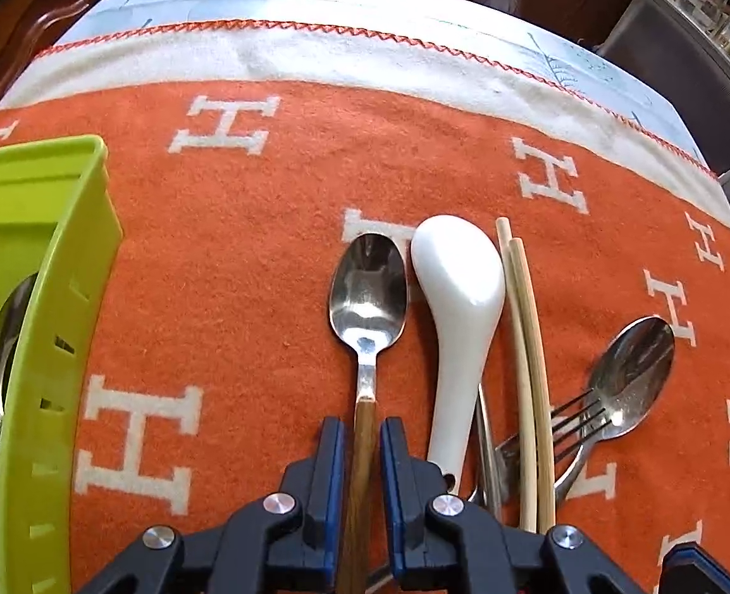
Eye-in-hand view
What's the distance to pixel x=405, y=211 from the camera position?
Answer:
Approximately 16.5 cm
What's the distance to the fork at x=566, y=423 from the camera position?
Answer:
Approximately 13.9 cm
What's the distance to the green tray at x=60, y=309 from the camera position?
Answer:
Approximately 9.3 cm
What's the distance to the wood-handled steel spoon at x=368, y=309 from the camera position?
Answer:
Approximately 14.0 cm
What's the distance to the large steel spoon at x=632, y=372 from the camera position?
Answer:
Approximately 13.9 cm
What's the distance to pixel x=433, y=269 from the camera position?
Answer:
Approximately 14.0 cm
